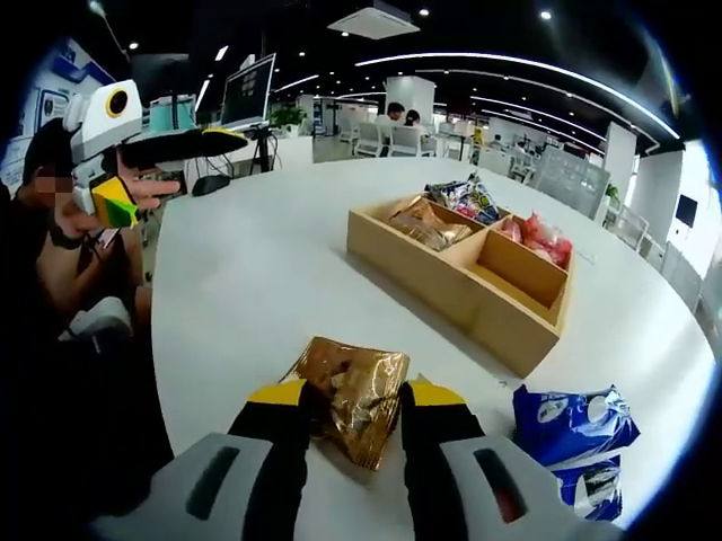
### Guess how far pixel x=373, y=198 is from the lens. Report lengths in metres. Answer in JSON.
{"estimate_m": 0.393}

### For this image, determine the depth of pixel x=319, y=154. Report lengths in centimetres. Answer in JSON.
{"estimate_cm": 432.0}

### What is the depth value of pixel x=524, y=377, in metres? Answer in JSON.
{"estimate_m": 0.126}

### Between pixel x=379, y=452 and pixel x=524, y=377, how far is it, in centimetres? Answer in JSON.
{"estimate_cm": 11.5}

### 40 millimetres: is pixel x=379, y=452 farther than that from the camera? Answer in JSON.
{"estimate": true}

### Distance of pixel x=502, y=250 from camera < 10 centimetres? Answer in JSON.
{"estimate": false}

